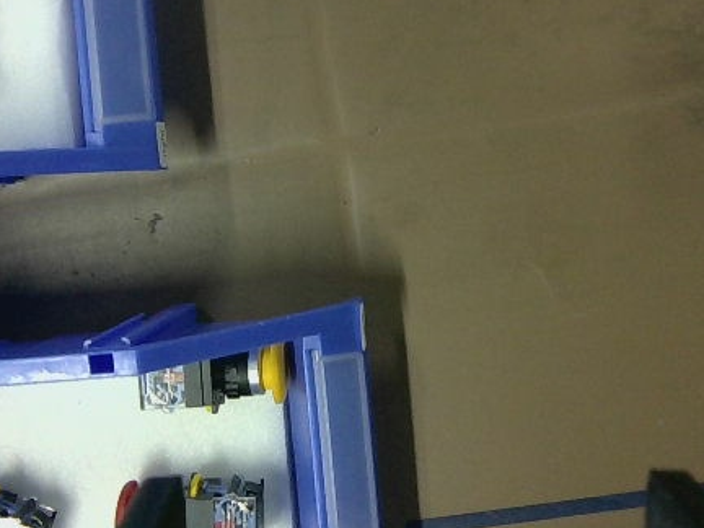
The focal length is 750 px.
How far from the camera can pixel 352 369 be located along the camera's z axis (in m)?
0.410

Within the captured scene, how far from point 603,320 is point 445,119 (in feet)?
0.502

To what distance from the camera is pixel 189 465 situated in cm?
44.8

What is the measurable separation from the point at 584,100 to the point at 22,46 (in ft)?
1.085

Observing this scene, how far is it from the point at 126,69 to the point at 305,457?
0.232m

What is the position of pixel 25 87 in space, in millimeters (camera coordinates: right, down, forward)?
(-190, -103, 434)

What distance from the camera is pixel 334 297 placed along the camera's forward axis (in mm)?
460

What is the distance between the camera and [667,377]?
1.492 feet

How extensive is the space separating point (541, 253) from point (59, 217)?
0.965 ft

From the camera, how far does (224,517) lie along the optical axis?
1.386ft

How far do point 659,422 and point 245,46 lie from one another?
0.336 meters

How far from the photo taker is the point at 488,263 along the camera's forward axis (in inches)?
17.83

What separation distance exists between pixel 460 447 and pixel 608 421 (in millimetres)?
91

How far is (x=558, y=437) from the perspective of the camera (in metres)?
0.462

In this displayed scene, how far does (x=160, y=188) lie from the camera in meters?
0.458

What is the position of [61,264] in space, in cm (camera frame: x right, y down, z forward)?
(-17.9, 0.0, 46.6)

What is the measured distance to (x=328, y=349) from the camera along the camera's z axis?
400mm

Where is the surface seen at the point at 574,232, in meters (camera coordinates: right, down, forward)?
(0.133, -0.019, 0.448)
